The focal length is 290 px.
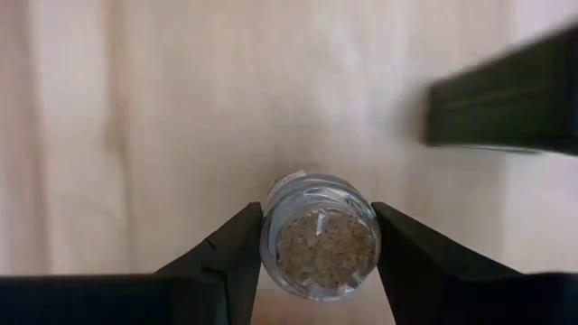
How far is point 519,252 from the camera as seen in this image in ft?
0.46

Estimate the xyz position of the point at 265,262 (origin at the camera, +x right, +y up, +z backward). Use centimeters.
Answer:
(-0.8, -3.1, -9.1)

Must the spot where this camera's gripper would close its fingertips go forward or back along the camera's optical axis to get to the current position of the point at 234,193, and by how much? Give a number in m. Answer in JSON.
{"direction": "forward", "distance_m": 0.038}

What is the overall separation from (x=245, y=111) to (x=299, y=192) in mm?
67

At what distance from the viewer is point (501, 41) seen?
5.25 inches

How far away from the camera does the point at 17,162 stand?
0.506 ft

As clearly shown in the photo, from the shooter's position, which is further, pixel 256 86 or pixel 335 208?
pixel 256 86

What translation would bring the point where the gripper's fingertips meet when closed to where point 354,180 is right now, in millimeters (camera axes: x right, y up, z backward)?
(21, 11, -34)

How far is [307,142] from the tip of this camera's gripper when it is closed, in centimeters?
4.5

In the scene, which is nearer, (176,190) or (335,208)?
(335,208)

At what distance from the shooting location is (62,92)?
150mm

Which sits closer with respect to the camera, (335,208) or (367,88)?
(335,208)

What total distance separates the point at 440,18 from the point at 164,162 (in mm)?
151

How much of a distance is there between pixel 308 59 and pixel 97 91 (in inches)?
4.27

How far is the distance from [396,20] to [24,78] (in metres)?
0.19

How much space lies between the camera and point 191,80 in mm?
145

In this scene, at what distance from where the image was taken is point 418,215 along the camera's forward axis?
14.2 centimetres

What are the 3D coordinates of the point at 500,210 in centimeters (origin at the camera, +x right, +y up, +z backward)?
(10.1, -2.2, -13.9)

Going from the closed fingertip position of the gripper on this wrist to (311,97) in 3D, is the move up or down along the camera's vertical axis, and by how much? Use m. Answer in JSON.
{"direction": "up", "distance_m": 0.051}

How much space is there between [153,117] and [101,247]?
76mm

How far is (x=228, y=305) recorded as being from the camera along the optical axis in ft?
0.20

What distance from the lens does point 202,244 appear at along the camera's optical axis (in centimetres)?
7.1

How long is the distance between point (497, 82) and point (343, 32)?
7.5 centimetres

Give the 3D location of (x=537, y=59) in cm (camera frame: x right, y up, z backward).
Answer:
(6.0, 2.5, -7.0)

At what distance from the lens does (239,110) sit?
14.4 cm
